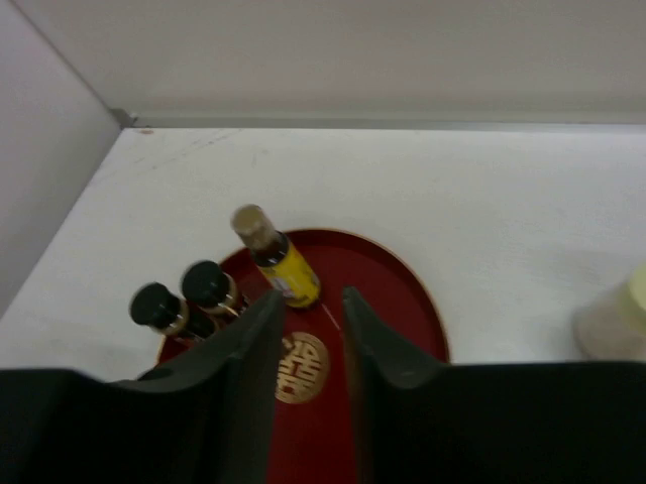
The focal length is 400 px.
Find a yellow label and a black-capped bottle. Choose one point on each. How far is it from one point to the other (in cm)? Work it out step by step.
Yellow label: at (293, 276), depth ≈ 36.9 cm
Black-capped bottle: at (209, 287), depth ≈ 34.8 cm
Gap in the image plane ≈ 7.2 cm
Depth gap = 36.9 - 34.8 = 2.1 cm
Total distance = sqrt(gap in the image plane^2 + depth gap^2) = sqrt(7.2^2 + 2.1^2) = 7.5 cm
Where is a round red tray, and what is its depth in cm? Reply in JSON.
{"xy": [313, 446], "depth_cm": 36.0}
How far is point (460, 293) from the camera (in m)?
0.40
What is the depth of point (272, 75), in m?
0.55
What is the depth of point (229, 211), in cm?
53.4
